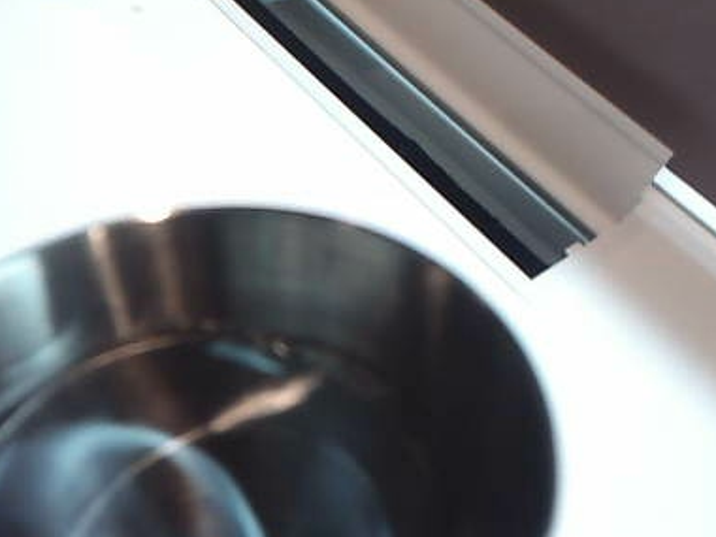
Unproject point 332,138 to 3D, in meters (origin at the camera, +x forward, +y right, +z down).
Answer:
(0.504, -0.015, -0.077)

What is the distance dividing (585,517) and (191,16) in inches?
14.85

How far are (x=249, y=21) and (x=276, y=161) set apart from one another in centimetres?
12.9

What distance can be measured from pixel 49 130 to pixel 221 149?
90 mm

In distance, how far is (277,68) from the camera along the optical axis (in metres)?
0.533

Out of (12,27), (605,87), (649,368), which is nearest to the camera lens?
(649,368)

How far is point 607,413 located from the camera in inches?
16.72

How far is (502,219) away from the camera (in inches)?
19.55

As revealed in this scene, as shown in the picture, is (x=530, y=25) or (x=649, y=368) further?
(x=530, y=25)

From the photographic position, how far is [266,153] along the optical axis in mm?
480

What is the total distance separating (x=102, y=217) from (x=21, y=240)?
39 millimetres

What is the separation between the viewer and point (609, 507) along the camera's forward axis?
390 mm

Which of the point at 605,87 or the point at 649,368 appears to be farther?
the point at 605,87

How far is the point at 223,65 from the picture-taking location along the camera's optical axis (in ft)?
1.707

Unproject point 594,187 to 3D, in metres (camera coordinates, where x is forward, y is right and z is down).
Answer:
(0.525, 0.145, -0.050)

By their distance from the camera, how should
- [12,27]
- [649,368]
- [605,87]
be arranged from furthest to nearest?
[605,87] > [12,27] > [649,368]

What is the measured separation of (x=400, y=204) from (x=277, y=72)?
0.123 m

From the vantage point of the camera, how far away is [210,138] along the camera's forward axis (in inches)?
18.75

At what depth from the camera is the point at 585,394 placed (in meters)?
0.428

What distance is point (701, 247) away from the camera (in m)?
0.526

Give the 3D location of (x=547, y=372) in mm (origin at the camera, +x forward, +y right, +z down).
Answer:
(432, 95, 52)

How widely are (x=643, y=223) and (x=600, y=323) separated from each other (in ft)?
0.318
